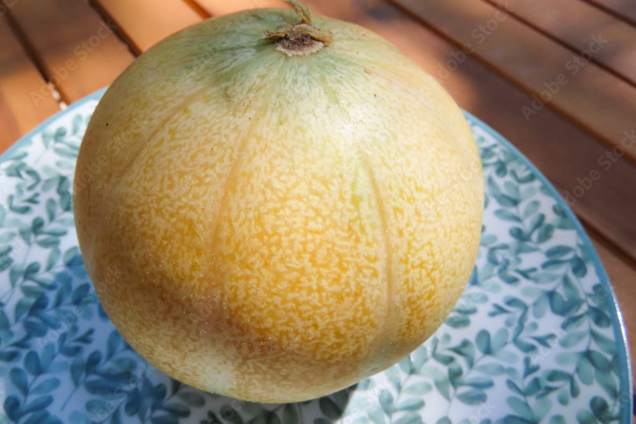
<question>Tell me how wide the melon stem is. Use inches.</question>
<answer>Roughly 0.8 inches.</answer>
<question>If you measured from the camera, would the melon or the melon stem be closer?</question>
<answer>The melon.</answer>
